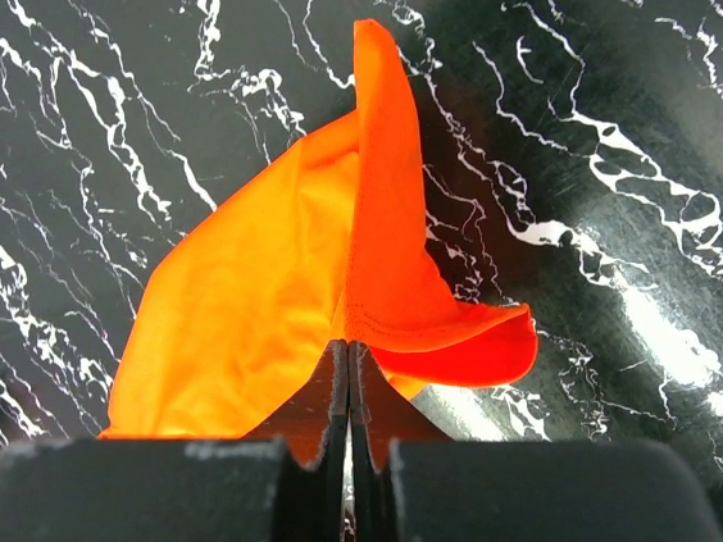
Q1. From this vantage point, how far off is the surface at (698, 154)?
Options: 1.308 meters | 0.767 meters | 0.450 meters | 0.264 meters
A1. 0.264 meters

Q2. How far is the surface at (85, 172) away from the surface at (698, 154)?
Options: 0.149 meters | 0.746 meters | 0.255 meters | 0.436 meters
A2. 0.436 meters

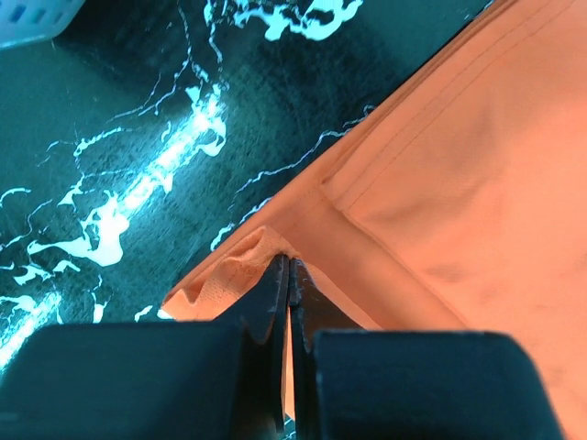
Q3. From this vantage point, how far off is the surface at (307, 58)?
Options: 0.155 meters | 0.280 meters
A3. 0.155 meters

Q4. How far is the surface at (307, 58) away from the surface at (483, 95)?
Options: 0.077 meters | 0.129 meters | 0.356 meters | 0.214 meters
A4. 0.077 meters

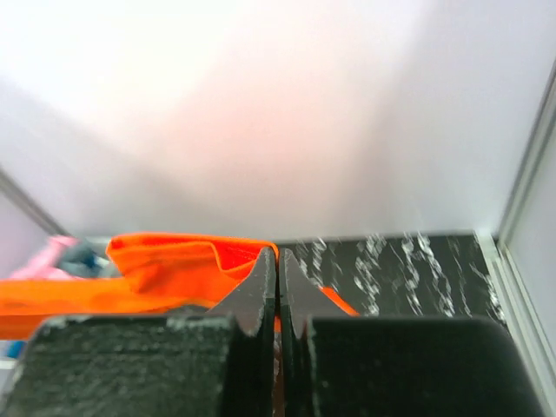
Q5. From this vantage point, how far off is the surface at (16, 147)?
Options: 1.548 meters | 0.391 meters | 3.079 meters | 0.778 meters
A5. 0.778 meters

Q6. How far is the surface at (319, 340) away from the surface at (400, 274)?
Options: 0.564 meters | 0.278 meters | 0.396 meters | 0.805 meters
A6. 0.805 meters

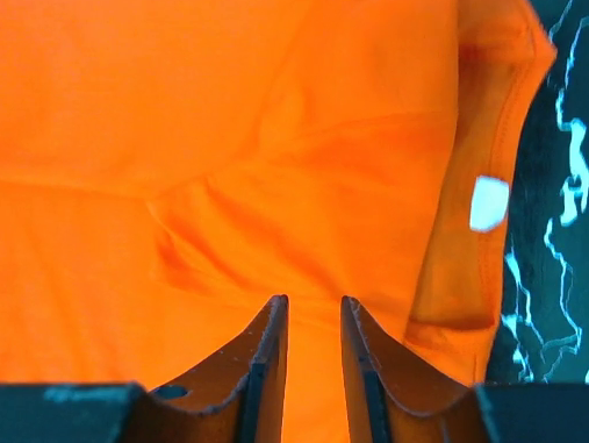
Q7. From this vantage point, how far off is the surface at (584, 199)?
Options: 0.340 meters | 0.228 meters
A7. 0.228 meters

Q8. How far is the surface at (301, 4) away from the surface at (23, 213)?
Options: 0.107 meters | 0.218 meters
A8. 0.218 meters

